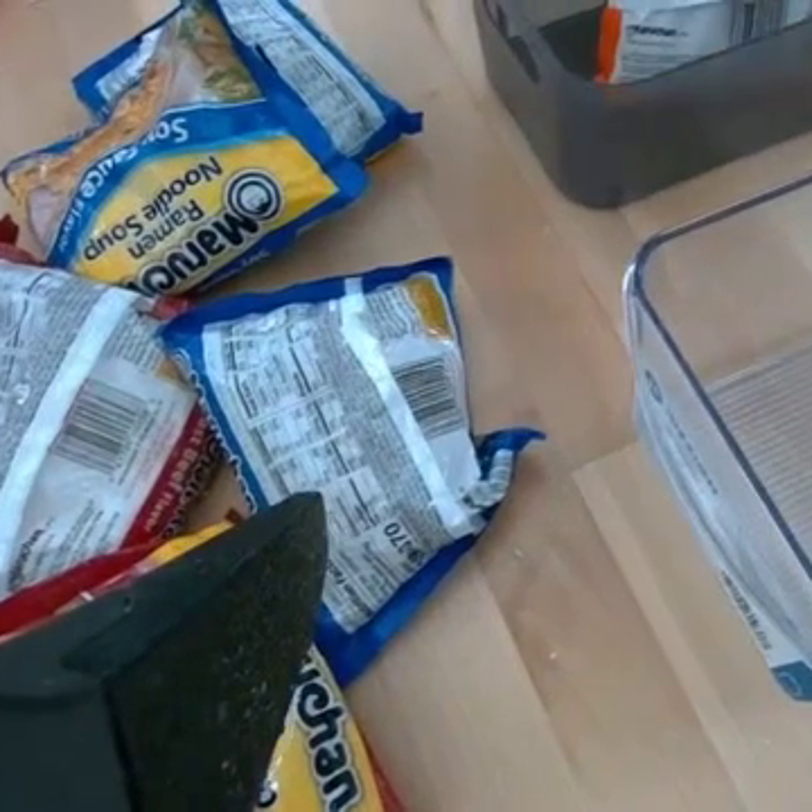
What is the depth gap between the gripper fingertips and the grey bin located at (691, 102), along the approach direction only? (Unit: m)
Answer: 0.232
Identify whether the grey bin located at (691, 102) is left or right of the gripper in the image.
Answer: right
